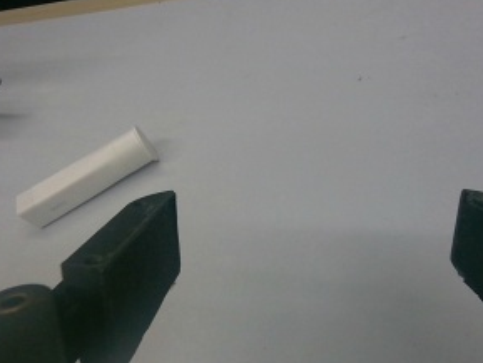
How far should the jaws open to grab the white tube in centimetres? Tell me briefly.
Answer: Somewhere near 2.4 cm.
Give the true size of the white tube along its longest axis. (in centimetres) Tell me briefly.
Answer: It's about 9.0 cm long.
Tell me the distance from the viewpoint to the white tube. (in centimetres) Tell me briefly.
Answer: About 23.0 cm.
